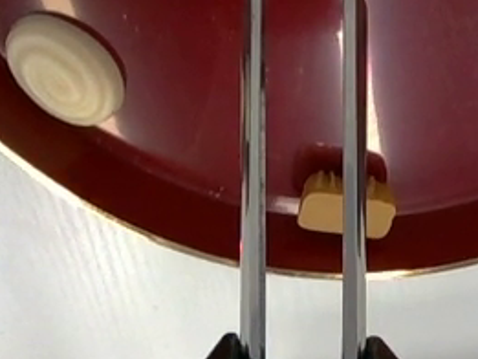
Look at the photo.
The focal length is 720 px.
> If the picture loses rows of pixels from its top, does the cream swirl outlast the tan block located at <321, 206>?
No.
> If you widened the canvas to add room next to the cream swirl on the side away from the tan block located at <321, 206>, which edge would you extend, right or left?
Left.
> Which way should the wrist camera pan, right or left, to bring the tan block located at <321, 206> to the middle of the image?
Right.
